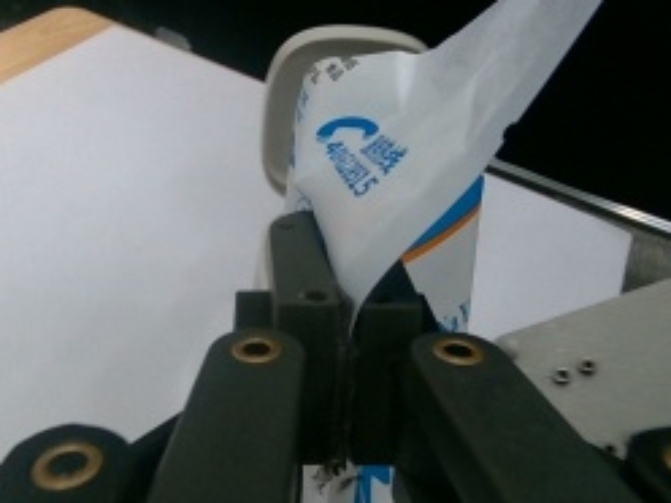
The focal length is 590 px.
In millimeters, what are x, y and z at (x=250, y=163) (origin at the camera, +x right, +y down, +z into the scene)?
(-67, -68, 455)

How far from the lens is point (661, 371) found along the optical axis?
154mm

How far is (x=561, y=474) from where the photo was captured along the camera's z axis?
5.9 cm

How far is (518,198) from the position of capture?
482 mm

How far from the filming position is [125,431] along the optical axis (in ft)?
0.937

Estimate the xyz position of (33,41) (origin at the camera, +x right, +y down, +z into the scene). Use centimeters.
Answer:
(-29.7, -20.7, 56.0)

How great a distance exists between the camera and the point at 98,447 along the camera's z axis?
60mm

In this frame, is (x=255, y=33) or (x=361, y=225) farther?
(x=255, y=33)

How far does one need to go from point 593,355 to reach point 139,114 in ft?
1.354

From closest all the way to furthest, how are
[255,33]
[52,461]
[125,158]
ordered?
[52,461], [125,158], [255,33]

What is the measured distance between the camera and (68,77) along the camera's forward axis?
0.494m

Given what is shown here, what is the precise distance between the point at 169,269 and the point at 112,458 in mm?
318

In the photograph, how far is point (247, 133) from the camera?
0.483 meters

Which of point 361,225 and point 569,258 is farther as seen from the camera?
point 569,258

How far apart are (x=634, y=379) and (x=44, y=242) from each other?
33.5cm

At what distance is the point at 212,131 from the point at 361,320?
0.416 m

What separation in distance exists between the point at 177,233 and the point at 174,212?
0.072 ft

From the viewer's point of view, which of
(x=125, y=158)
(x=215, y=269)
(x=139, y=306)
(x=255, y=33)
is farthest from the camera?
(x=255, y=33)

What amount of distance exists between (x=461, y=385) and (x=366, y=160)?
5.8cm

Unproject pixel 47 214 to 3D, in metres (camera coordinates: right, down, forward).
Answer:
(-0.193, -0.025, 0.378)

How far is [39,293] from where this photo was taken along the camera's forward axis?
1.091 ft

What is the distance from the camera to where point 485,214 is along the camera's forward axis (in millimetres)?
460

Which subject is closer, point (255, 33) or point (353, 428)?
point (353, 428)
